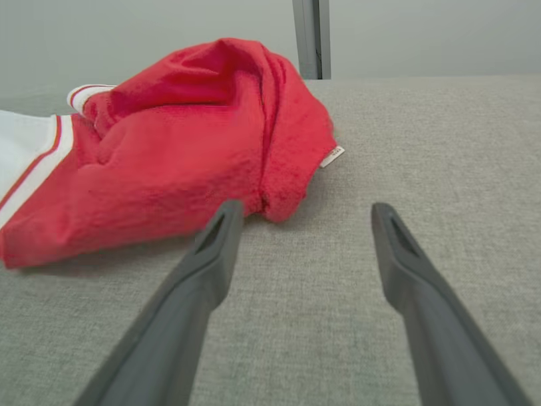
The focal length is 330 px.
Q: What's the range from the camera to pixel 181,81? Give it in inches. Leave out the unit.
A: 8.6
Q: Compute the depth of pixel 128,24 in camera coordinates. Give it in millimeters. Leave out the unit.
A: 674
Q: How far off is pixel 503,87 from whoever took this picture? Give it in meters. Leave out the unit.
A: 0.285
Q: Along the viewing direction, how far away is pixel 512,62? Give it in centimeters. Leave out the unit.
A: 53.1
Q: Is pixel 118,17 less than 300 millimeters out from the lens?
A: No.
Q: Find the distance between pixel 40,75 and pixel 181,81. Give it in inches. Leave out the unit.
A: 31.5
